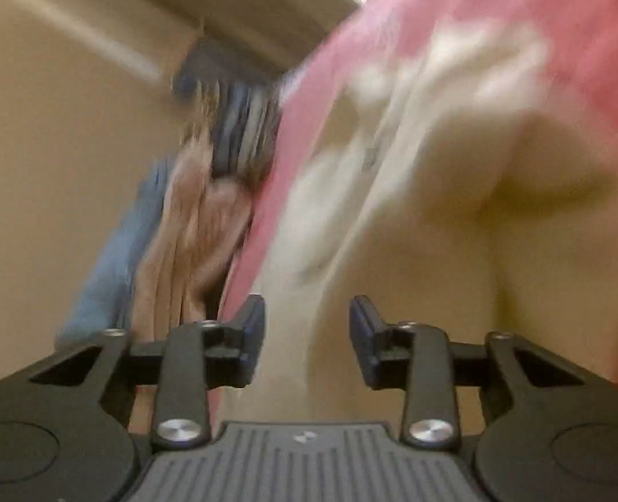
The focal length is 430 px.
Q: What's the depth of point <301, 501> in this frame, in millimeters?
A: In camera coordinates, point <301, 501> has a depth of 47 mm.
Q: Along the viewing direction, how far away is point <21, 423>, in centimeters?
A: The distance from the camera to point <21, 423> is 5.3 cm.
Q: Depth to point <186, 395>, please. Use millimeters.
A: The camera is separated from point <186, 395> by 70 mm.
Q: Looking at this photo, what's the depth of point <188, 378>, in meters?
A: The distance between the lens and point <188, 378> is 0.076 m.
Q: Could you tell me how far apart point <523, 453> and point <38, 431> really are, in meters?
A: Between point <523, 453> and point <38, 431>, the distance is 0.073 m.
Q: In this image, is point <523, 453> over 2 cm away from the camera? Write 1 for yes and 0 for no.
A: 1
